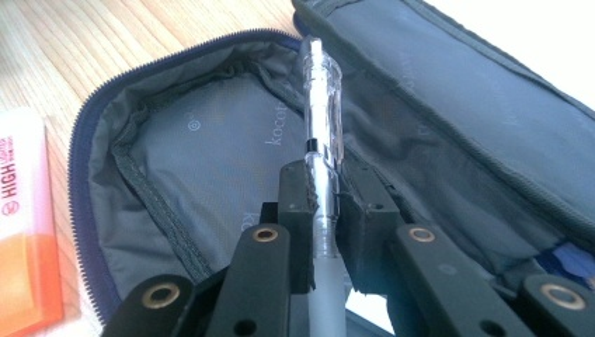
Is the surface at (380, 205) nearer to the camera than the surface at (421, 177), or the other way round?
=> the surface at (380, 205)
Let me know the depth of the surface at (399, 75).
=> 0.150 m
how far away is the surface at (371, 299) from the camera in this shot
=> 0.108 m
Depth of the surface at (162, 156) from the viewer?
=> 0.158 m
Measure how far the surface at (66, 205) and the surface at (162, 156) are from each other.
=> 0.058 m
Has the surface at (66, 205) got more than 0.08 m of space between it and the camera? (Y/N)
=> Y
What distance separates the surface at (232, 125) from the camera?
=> 0.170 m
